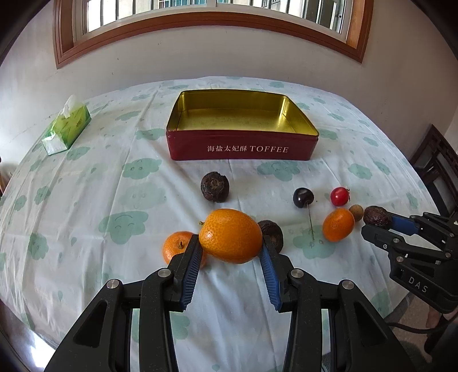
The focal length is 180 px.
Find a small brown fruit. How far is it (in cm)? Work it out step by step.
Location: (213, 184)
Opposite edges: (214, 171), (214, 201)
Apparent size = 201 - 171 = 30 px
Physical size ≈ 3.6 cm
Distance from the camera = focal length × physical size / apparent size = 180 × 3.6 / 30 = 21.6 cm
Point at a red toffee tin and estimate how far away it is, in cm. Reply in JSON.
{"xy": [210, 123], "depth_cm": 32.6}
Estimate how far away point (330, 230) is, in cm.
17.2
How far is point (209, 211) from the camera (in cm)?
20.4
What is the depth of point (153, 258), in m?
0.16
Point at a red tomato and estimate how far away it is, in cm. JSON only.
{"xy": [339, 197], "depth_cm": 21.0}
